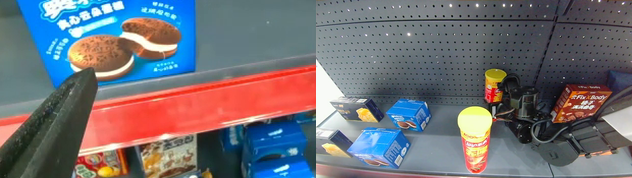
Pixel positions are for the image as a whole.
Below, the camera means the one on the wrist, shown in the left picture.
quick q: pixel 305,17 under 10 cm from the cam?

No.

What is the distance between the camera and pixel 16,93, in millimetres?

The depth is 273 mm.

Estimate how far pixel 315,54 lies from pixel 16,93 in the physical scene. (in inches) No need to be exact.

Just about 10 in.

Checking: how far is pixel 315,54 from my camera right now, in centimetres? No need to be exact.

Somewhere near 28 cm.

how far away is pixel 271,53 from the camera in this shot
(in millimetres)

Maybe 282 mm.

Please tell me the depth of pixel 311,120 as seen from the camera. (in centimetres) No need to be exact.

Estimated at 71 cm.

